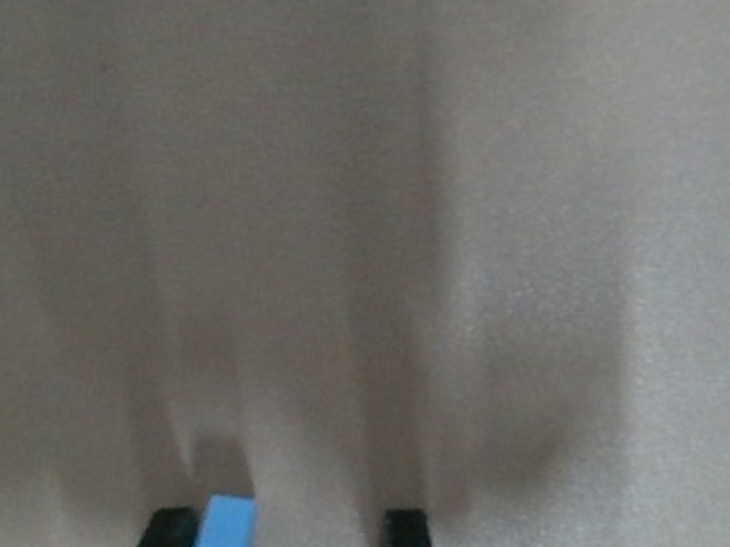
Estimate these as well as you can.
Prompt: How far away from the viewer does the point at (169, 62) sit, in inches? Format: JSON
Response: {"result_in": 5.6}

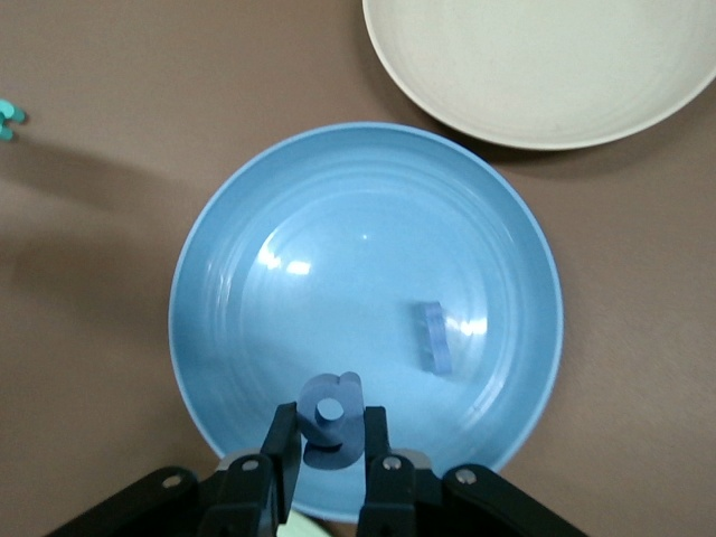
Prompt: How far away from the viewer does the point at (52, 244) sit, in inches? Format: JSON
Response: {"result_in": 10.8}

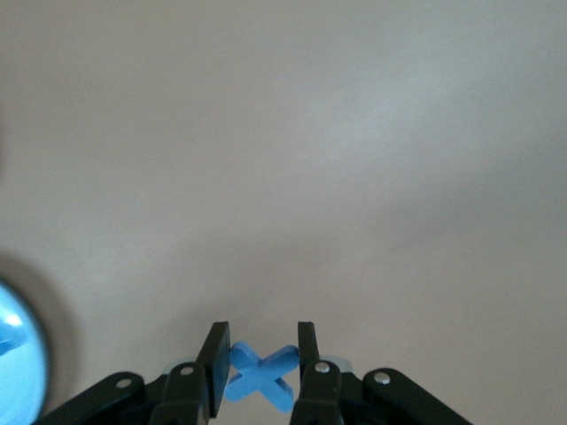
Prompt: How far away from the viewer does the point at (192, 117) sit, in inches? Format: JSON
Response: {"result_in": 12.0}

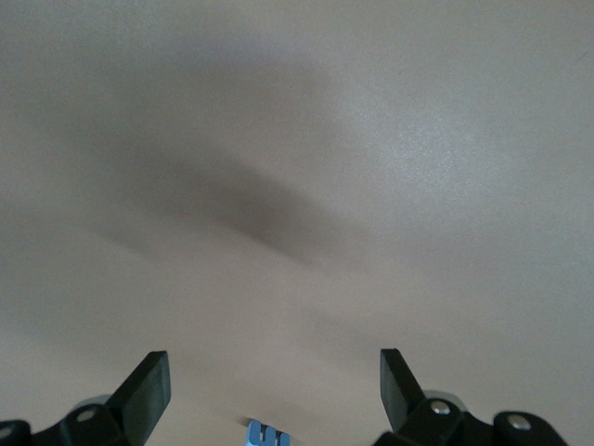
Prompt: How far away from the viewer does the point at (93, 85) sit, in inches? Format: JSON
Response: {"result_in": 8.5}

